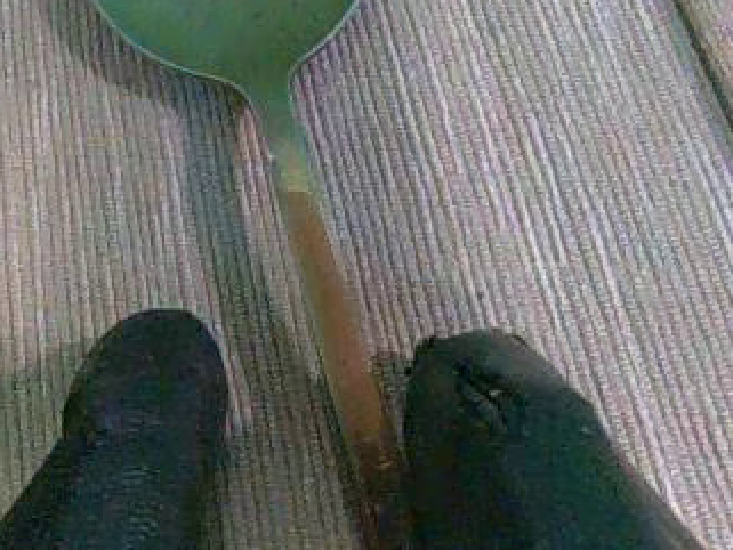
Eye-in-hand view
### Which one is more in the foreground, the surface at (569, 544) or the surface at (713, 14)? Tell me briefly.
The surface at (569, 544) is closer to the camera.

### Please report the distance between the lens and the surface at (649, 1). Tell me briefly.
About 0.129 meters.

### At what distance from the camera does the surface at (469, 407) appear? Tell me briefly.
0.080 meters from the camera.

